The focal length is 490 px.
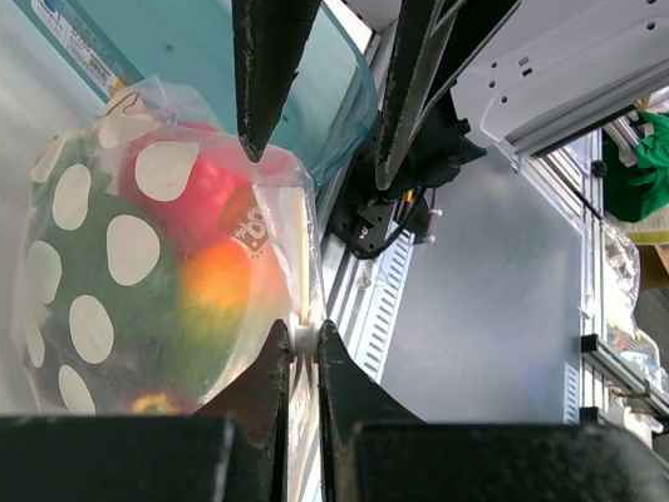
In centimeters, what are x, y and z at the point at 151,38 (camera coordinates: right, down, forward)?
(-17.1, -19.8, 45.4)

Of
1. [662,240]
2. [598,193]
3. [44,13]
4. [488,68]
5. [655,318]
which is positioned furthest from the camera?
[655,318]

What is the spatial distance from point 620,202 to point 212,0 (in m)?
1.230

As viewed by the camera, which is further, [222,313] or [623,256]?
[623,256]

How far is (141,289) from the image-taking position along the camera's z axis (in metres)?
0.234

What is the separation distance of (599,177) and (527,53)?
77.0cm

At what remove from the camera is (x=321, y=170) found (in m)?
0.424

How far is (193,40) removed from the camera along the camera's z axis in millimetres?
485

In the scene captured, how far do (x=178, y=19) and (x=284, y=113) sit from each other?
5.40 inches

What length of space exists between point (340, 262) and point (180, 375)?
0.309 m

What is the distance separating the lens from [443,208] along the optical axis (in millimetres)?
663

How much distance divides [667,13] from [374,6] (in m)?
0.447

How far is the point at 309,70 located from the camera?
582 millimetres

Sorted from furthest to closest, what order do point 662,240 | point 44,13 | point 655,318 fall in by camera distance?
point 655,318, point 662,240, point 44,13

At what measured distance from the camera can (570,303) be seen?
0.805 m

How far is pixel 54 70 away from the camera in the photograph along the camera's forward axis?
0.385 m

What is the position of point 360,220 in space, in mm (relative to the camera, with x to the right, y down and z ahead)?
(28, -33, 534)

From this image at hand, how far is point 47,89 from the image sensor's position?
14.84 inches

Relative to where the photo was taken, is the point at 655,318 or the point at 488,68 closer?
the point at 488,68

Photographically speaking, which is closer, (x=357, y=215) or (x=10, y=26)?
(x=10, y=26)

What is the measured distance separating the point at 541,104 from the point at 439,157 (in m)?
0.097

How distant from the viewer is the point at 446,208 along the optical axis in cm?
66.6

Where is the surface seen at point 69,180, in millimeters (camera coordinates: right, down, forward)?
(-140, -37, 252)
